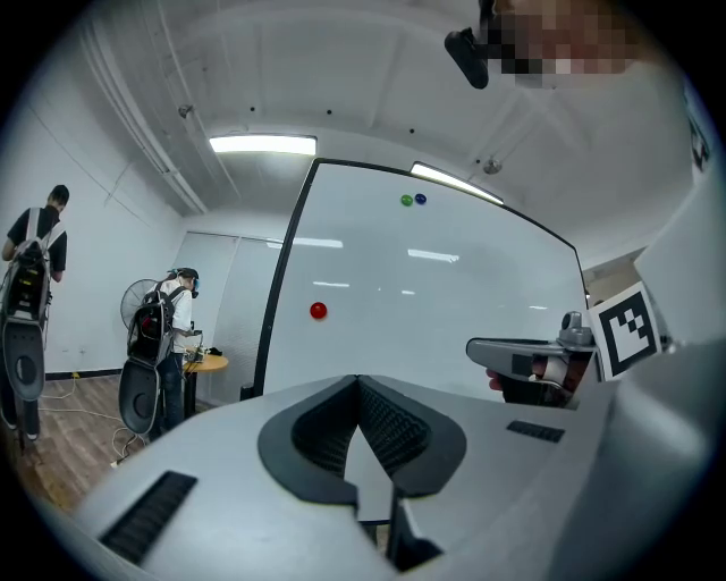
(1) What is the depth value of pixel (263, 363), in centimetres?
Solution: About 26.4 centimetres.
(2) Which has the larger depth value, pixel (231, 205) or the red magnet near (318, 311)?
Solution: Pixel (231, 205).
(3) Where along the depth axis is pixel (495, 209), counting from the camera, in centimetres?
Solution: About 42.6 centimetres.
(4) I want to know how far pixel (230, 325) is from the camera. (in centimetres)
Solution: About 172.5 centimetres.
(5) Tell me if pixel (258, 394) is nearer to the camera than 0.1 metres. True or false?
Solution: False.
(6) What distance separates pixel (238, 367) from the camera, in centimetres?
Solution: About 161.9 centimetres.
